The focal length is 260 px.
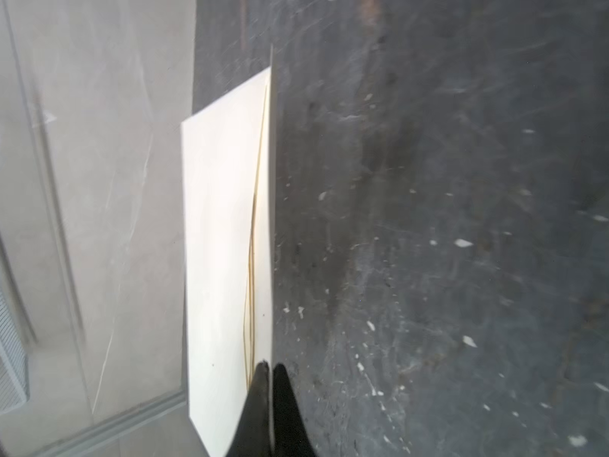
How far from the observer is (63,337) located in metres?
0.476

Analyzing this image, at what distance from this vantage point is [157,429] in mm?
691

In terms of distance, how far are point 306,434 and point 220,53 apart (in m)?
0.387

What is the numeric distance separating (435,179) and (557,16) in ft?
0.235

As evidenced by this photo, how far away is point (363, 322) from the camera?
0.204 m

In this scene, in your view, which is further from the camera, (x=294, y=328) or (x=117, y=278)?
(x=117, y=278)

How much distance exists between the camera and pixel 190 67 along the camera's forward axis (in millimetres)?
420

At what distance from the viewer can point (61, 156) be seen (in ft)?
1.177

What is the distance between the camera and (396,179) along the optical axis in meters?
0.173

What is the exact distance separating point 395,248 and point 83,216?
511mm

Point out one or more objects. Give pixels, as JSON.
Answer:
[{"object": "letter", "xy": [253, 237]}]

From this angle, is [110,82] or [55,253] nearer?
[110,82]

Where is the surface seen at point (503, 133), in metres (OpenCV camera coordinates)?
(0.092, -0.042, 0.133)

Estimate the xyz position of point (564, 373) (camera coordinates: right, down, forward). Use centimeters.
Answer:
(11.2, 5.9, 12.8)

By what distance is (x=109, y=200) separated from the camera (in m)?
0.428

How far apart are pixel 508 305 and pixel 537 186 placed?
54 mm

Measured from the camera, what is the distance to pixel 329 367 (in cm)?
23.7

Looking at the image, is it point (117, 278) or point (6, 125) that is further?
point (117, 278)
